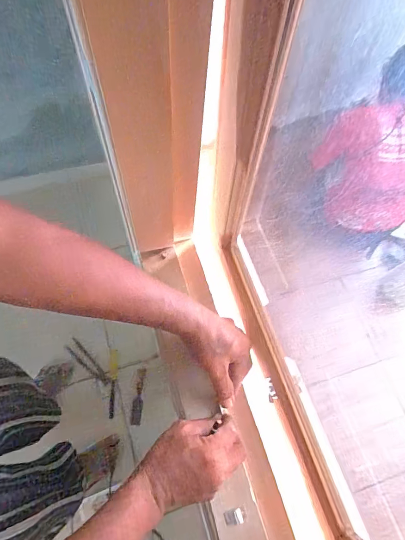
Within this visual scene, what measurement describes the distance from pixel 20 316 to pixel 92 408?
42.8 centimetres

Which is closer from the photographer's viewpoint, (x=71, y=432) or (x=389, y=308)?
(x=71, y=432)

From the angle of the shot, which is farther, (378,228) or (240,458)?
(378,228)

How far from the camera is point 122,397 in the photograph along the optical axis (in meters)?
1.283

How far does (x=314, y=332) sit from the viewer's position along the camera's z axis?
154.2 cm

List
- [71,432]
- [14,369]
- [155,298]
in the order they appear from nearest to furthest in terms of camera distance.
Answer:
[155,298]
[14,369]
[71,432]

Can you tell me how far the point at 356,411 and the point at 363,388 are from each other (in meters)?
0.099

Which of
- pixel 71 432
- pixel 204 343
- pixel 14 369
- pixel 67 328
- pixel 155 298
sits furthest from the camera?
pixel 67 328

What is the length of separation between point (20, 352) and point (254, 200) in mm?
1024

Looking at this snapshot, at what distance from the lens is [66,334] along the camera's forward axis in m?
1.325

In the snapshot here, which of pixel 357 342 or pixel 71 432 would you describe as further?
pixel 357 342

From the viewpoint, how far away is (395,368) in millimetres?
1436

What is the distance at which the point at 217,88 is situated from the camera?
1.143ft

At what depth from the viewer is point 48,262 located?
12.37 inches

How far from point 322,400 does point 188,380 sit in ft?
1.789

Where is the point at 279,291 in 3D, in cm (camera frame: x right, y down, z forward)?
(33.4, 9.6, 151.7)

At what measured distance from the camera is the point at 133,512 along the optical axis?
0.372 meters

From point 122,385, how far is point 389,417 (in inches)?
42.19

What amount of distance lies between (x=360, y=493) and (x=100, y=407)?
1021 millimetres

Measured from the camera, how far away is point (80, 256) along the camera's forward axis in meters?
0.329

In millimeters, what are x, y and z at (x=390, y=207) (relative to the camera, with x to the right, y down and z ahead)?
(793, -262, 1461)

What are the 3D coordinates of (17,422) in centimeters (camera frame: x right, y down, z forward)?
(-42.6, 35.1, 80.0)

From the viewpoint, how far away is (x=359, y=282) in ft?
5.271
